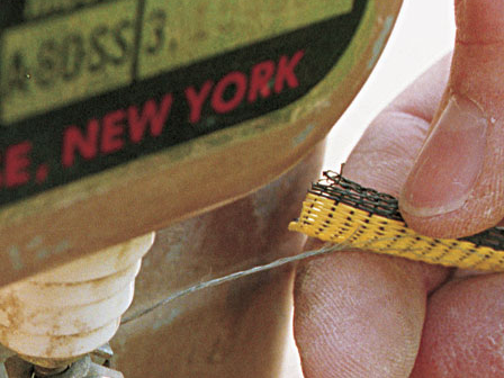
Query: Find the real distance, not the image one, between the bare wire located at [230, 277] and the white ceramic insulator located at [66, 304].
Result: 73 millimeters
